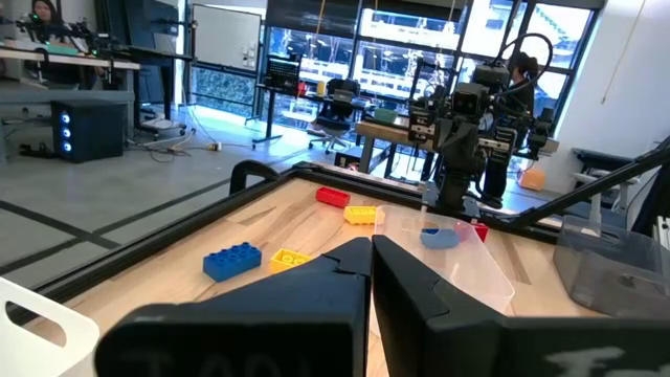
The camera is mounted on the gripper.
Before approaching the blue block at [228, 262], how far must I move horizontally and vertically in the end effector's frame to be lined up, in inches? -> Go 5.6 inches to the left and 6.4 inches down.
